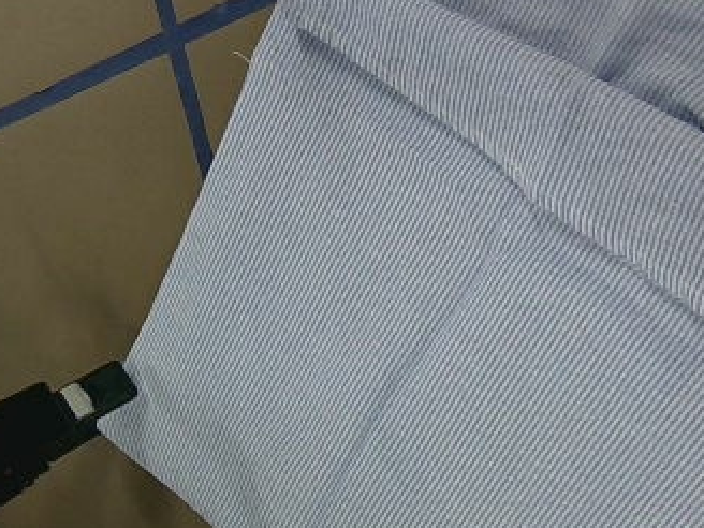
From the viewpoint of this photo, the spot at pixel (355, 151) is 17.1 inches away.
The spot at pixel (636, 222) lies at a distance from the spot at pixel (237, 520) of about 9.5 inches.
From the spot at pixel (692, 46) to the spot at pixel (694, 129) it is 1.2 inches.
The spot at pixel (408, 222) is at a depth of 16.6 inches.
